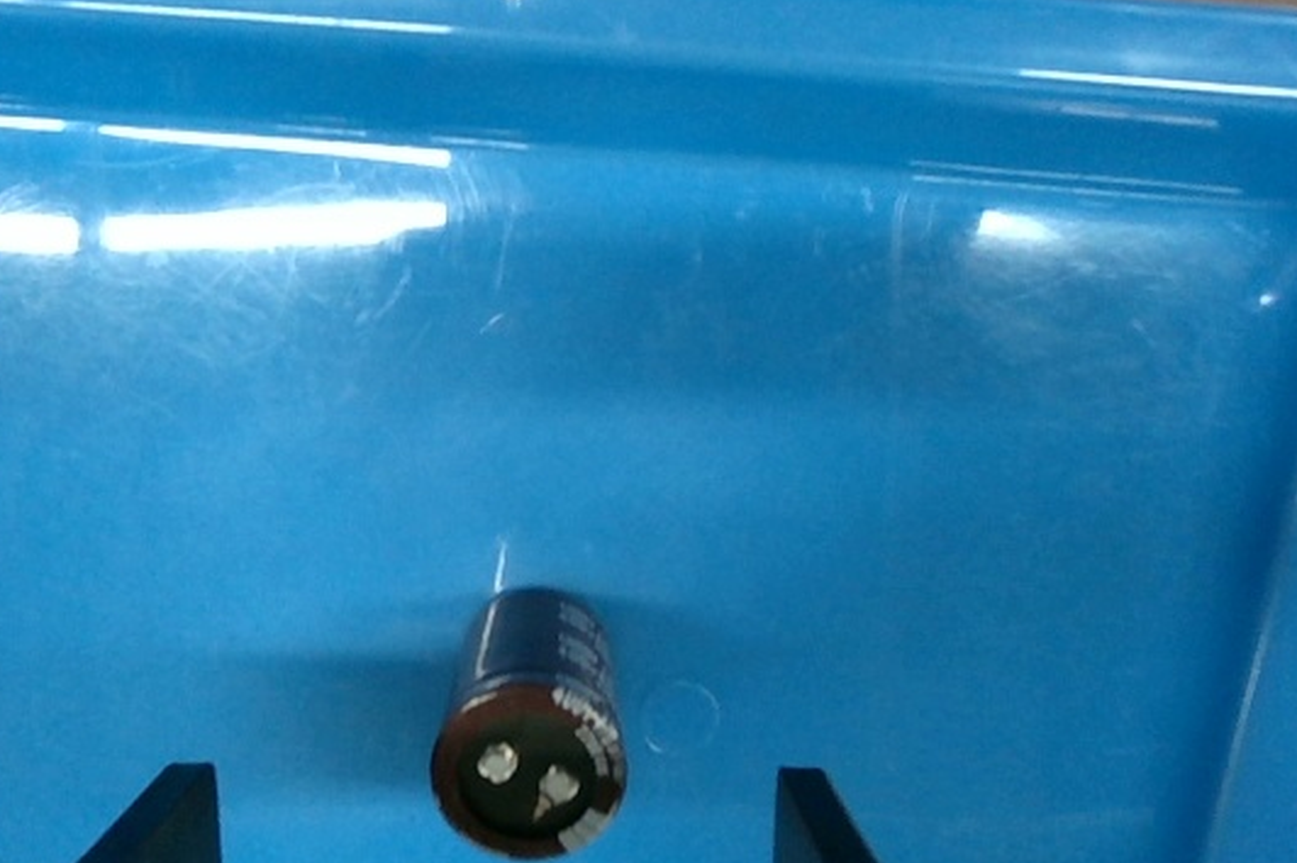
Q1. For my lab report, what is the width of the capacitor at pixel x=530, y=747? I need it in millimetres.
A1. 26 millimetres

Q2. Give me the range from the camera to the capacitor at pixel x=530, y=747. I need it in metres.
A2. 0.143 metres

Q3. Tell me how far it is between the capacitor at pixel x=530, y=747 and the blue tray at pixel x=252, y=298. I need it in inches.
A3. 3.8 inches

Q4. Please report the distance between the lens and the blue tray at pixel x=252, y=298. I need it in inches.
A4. 6.9 inches

